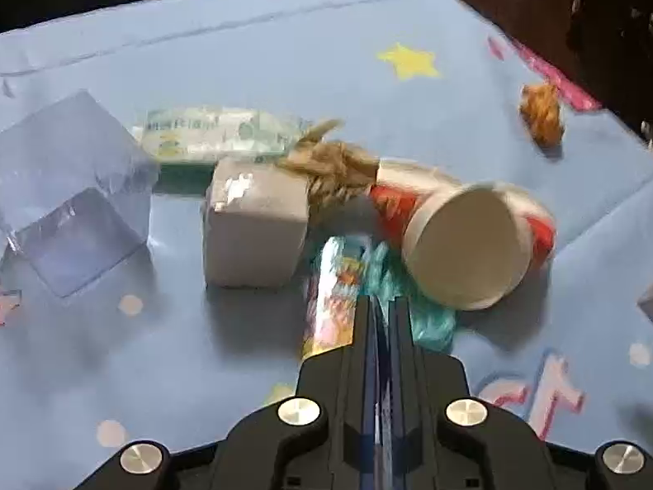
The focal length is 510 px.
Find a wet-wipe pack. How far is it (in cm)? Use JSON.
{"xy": [214, 131], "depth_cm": 24.2}
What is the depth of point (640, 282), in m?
0.253
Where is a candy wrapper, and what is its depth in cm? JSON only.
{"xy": [333, 292], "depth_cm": 19.9}
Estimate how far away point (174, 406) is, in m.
0.161
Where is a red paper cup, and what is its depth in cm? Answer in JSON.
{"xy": [466, 243], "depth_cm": 19.9}
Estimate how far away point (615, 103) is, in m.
1.226
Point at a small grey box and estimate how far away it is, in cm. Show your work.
Pixel: (255, 226)
Edges: (202, 222), (308, 228)
Apparent size = sqrt((308 - 202)^2 + (228 - 222)^2) = 106 px
True size ≈ 3.8 cm
Distance = focal length * true size / apparent size = 510 * 3.8 / 106 = 18.3 cm
